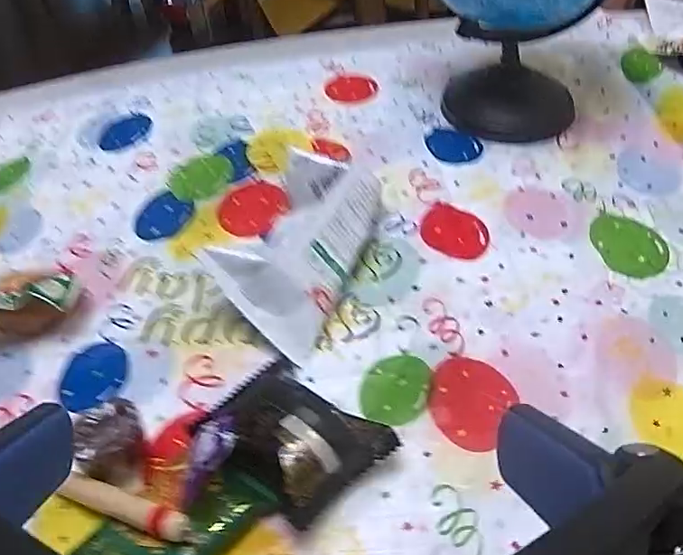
Can you measure the crinkly dark foil sweet at x=109, y=437 to the slim tan stick at x=122, y=503 in inches?
Answer:
1.1
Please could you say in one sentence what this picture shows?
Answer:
It shows a gripper's view of assorted packets and small items on a table with a festive balloon-patterned cloth.
i need the depth for the flat green packet at x=166, y=551
(Unit: inches)
Answer:
9.3
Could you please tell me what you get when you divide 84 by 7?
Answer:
Dividing 84 by 7 gives 12.
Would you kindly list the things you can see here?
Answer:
I can see a globe on a black stand, a white and silver packet, a black packet, a green packet, some small shiny wrapped items, a tan stick, a brownish item with a green and white wrapper, a patterned tablecloth and two blue gripper jaws.
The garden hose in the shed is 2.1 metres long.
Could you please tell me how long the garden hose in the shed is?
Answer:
The garden hose in the shed is 2.1 metres long.
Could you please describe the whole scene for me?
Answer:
A table is covered with a white party cloth printed with colourful balloons, streamers and confetti. Several shiny packets and wrapped items lie on it, along with a tan stick, and a globe on a black stand is at the back. Two blue gripper jaws reach in from the lower corners.
Of the crinkly dark foil sweet at x=109, y=437 and pixel x=532, y=102, which sits deeper in the scene?
Answer:
pixel x=532, y=102
What's the depth to the slim tan stick at x=122, y=503 in inches?
Answer:
9.6
